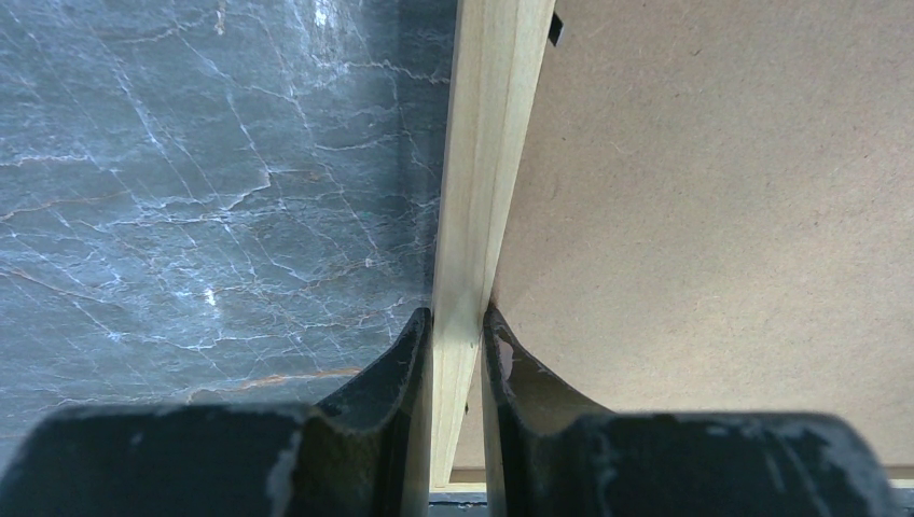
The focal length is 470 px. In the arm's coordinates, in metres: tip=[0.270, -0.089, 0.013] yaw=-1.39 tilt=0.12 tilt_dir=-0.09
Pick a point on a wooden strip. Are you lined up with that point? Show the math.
Wooden strip: pixel (502, 26)
Going straight down, the gripper lands at: (458, 317)
Gap right in the picture ≈ 0.009 m
Gap up in the picture ≈ 0.090 m
Picture right, in the arm's axes = (cos(yaw), sin(yaw)) = (cos(-1.39), sin(-1.39)) = (0.180, -0.984)
Picture up, in the arm's axes = (-sin(yaw), cos(yaw)) = (0.984, 0.180)
Move = gap right × picture right + gap up × picture up = 0.009 × (0.180, -0.984) + 0.090 × (0.984, 0.180) = (0.090, 0.007) m
Goal = tip + move = (0.270, -0.089) + (0.090, 0.007) = (0.360, -0.082) m
Distance to move = √(0.090² + 0.007²) = 0.090 m
Lined up (within 0.02 m)? 0.090 ≥ 0.02, so no
